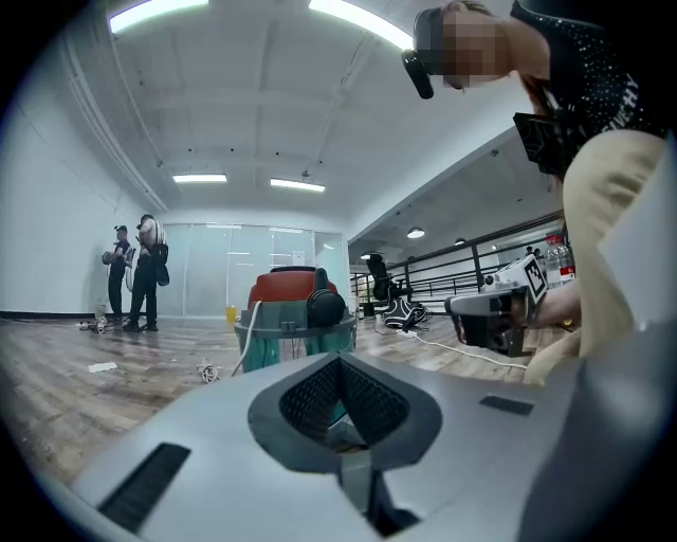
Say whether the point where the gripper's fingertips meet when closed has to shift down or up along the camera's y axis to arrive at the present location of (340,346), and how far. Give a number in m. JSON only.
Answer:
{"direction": "down", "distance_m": 0.103}

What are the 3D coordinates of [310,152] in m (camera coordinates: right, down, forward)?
(-0.684, -2.954, 3.381)

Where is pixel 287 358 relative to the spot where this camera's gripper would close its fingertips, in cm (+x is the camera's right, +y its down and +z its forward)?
(-10.4, 11.0, 16.4)

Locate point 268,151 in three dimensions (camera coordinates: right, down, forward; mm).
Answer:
(-1699, -2931, 3158)

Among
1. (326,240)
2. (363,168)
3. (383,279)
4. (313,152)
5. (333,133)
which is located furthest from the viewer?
(326,240)

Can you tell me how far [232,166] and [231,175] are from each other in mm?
314

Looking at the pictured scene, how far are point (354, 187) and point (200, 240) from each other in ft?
15.415

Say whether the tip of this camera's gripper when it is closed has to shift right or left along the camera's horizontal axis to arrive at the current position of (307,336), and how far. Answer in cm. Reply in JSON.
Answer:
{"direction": "left", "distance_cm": 6.5}

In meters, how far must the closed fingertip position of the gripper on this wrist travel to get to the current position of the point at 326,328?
0.200

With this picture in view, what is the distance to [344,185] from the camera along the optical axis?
179.21 inches

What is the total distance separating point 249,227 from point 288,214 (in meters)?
1.187

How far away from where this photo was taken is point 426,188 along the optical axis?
253.4cm

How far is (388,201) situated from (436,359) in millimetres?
3342

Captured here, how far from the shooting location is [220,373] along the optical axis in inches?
25.92

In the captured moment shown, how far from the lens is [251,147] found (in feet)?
9.642

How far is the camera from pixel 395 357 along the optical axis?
894mm

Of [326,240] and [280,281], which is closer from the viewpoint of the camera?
[280,281]

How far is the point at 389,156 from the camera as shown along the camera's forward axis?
3.160 meters

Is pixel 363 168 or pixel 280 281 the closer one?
pixel 280 281

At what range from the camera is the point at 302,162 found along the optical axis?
3.612 meters

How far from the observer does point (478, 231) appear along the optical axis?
5061 mm

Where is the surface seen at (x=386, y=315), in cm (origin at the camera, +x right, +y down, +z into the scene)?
(61.0, 55.1, 192.9)

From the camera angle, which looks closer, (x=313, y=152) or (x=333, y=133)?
(x=333, y=133)

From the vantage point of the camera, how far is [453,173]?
2027 mm

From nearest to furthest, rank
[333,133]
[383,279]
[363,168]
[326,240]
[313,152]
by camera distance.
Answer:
[383,279]
[333,133]
[313,152]
[363,168]
[326,240]

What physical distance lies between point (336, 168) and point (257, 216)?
257.2cm

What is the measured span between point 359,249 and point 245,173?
19.143 feet
